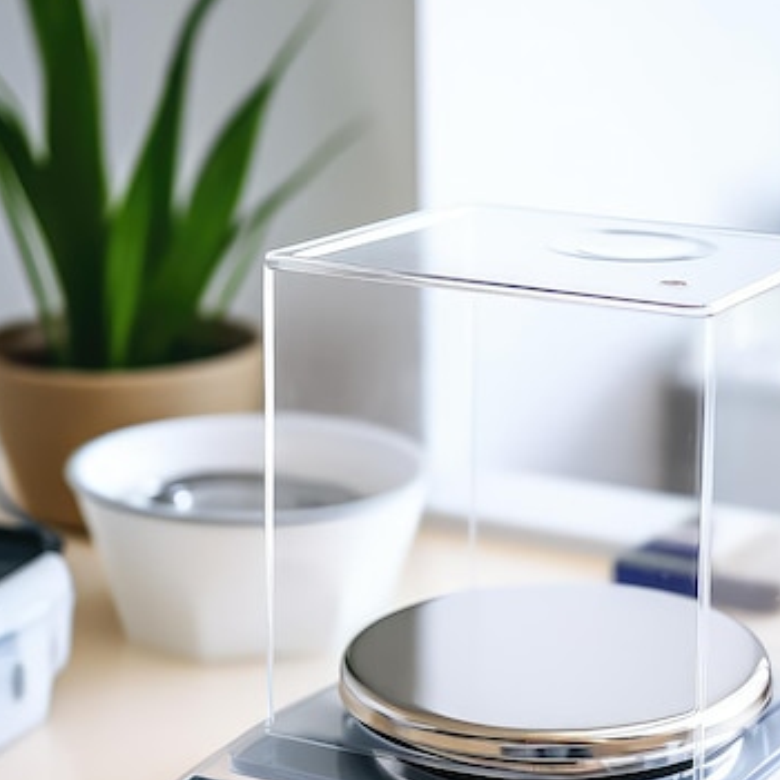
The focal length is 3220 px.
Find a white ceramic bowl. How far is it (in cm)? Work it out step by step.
Pixel: (219, 529)
Edge pixels: (90, 533), (415, 524)
Apparent size = √((415 − 90)² + (533 − 524)²) = 325 px
Physical size ≈ 11.9 cm
Depth = focal length × physical size ÷ apparent size = 3220 × 11.9 ÷ 325 = 117.9 cm
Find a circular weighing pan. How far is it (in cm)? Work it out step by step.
Pixel: (556, 680)
Edge pixels: (342, 680), (769, 680)
Apparent size = 769 − 342 = 427 px
Physical size ≈ 12.9 cm
Depth = focal length × physical size ÷ apparent size = 3220 × 12.9 ÷ 427 = 97.3 cm
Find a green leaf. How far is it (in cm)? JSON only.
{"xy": [163, 154], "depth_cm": 129.4}
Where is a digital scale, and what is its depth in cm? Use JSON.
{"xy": [527, 705], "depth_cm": 95.7}
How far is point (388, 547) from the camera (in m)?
1.17
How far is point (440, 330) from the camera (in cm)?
135.7
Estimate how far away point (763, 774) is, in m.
0.96
